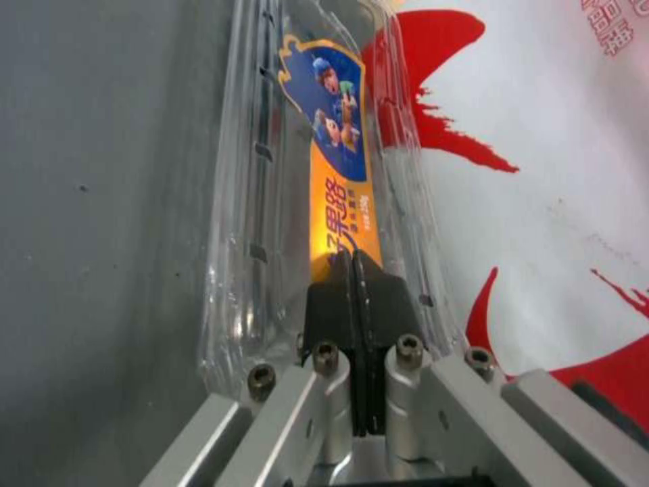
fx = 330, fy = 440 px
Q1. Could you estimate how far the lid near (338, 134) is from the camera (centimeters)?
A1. 17.1 cm

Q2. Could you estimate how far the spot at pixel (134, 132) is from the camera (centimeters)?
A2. 12.8 cm

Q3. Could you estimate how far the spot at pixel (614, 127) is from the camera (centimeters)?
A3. 16.5 cm

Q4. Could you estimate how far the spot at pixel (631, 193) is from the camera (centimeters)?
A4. 16.2 cm

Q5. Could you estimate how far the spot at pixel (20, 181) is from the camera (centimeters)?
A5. 9.7 cm

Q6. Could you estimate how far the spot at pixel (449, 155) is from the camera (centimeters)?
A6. 22.4 cm

